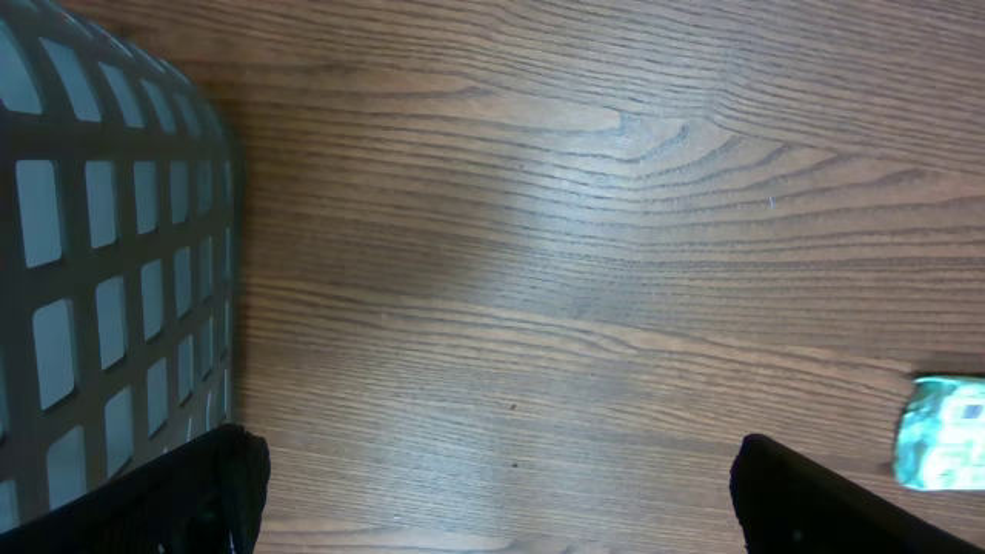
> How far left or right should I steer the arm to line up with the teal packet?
It's 29.6 centimetres to the right.
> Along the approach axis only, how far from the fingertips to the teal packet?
18.1 centimetres or so.
